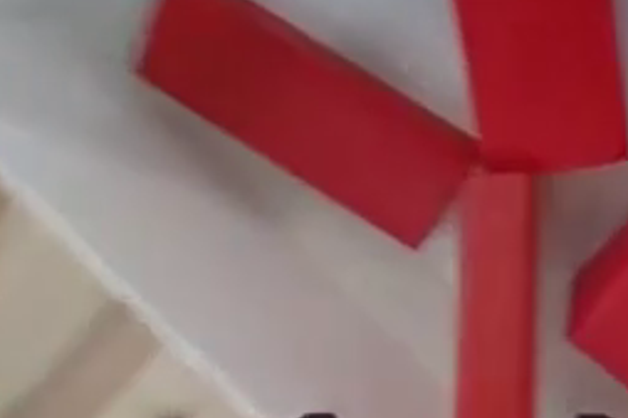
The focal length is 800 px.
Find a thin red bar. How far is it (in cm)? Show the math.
Pixel: (493, 369)
Edges: (455, 373), (532, 375)
Size in pixels = √((532 - 455)² + (375 - 373)²) = 77 px
True size ≈ 1.4 cm
Depth = focal length · true size / size in pixels = 800 · 1.4 / 77 = 14.5 cm
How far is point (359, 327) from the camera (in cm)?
19.7
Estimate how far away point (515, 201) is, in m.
0.157
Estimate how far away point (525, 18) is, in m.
0.151
